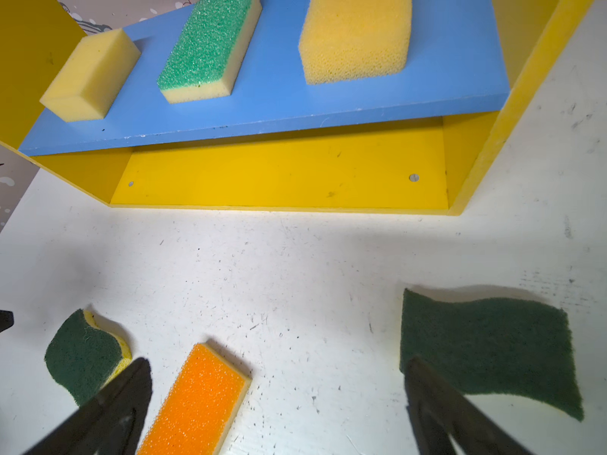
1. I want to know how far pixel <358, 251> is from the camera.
0.285 metres
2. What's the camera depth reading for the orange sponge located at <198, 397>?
0.243 metres
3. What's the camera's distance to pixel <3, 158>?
0.502 metres
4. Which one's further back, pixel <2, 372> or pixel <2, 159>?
pixel <2, 159>
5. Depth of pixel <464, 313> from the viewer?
0.223 metres
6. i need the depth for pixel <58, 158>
0.324 metres
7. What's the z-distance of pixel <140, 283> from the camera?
0.335 metres
